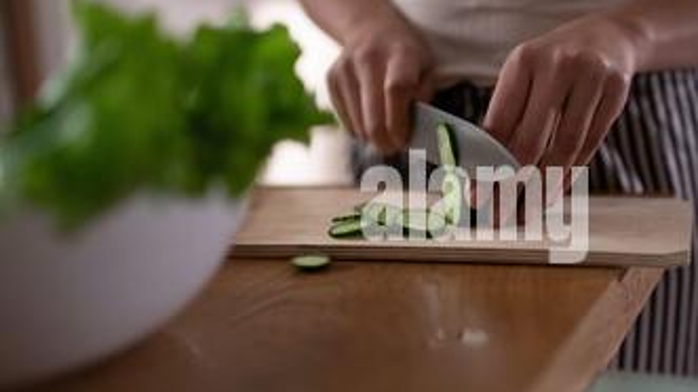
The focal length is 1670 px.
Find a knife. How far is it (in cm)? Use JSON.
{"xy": [462, 138], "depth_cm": 132.9}
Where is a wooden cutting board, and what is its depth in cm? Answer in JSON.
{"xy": [608, 234], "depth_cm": 132.7}
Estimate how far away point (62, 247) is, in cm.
96.7
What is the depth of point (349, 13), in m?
1.536
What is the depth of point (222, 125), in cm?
98.0
